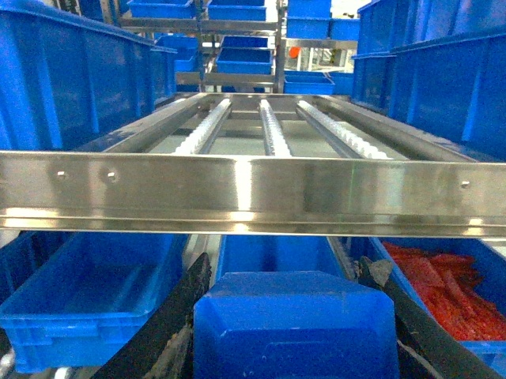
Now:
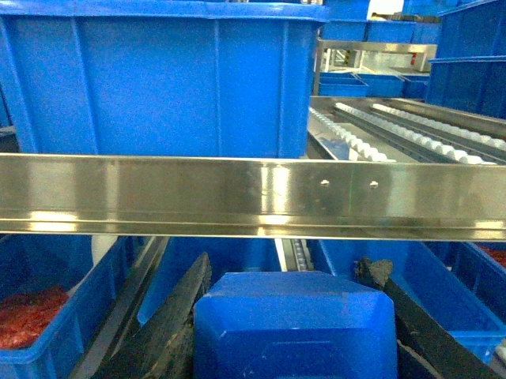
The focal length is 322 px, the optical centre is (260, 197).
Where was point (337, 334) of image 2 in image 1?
on the gripper
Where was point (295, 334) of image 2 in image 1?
on the gripper
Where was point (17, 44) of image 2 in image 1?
out of view
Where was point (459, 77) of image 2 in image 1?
[371, 73]
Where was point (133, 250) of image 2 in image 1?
[48, 249]
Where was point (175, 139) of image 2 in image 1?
out of view
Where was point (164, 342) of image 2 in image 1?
on the gripper
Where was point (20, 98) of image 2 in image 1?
out of view
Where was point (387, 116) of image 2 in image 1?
[304, 113]
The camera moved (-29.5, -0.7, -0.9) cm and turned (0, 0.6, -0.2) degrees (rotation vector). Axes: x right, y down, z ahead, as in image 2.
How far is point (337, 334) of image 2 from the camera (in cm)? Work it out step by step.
In image 1: it moves with the camera, so can't triangulate
Depth: about 6.2 cm
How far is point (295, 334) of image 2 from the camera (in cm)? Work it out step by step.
In image 1: it moves with the camera, so can't triangulate
Depth: about 6.2 cm
